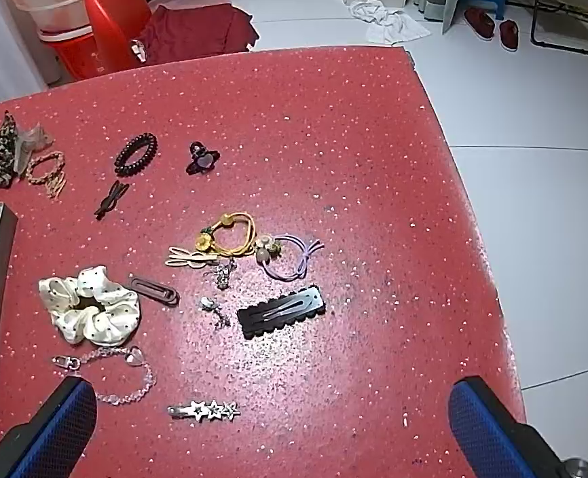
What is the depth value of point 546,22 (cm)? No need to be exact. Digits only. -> 167
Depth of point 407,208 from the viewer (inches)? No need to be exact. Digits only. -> 18
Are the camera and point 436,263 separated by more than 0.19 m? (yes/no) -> yes
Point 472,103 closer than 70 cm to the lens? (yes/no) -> no
